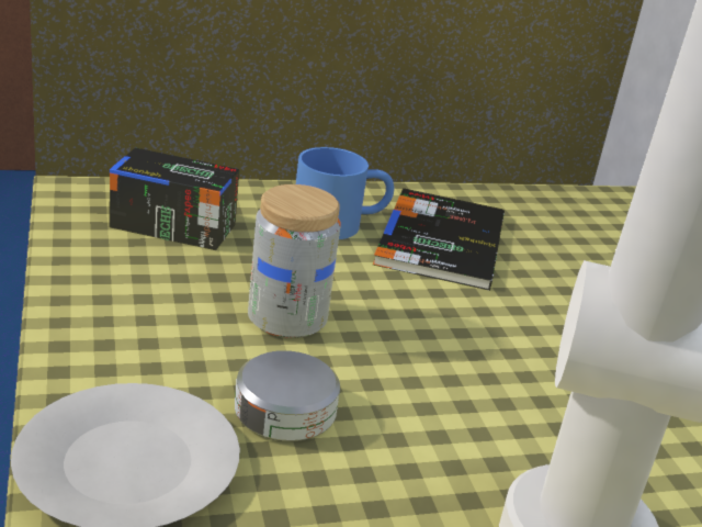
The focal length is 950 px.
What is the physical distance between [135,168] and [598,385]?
1.954ft

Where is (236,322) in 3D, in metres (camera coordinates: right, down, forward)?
(-0.109, 0.056, 0.905)

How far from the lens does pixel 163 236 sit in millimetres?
1025

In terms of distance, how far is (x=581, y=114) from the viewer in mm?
1572

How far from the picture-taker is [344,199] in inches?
41.56

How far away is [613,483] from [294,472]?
243 mm

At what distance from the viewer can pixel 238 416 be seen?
2.540 feet

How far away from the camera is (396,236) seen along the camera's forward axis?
1.08 meters

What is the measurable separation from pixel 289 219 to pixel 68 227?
31.4 cm

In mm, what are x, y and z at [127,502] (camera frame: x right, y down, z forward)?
(-158, 169, 679)

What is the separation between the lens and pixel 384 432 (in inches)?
31.09

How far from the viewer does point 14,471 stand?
2.223 ft

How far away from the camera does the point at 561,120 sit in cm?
156.7

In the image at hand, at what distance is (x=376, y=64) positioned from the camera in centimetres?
144.0

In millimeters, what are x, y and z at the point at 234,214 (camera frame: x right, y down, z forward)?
(-130, -54, 1062)

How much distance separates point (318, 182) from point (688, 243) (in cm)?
57.2
